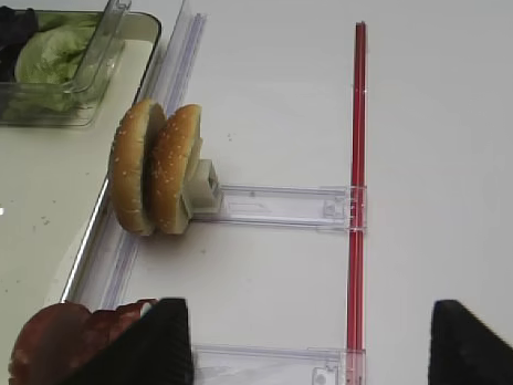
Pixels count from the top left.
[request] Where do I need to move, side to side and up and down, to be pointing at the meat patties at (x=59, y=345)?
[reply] 13.1 centimetres left, 10.5 centimetres down.
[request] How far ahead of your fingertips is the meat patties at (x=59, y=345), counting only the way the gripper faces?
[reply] 13.6 centimetres.
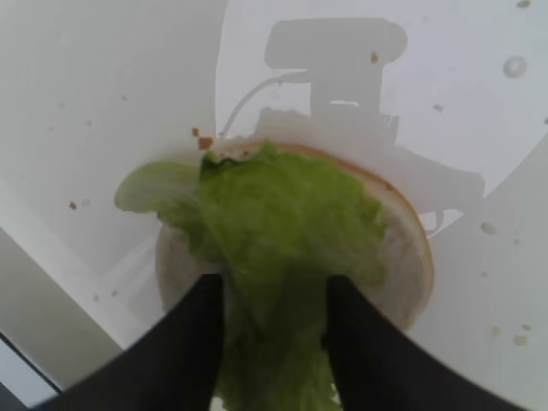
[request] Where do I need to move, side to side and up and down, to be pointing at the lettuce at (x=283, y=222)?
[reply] 0.2 centimetres right, 2.7 centimetres up.
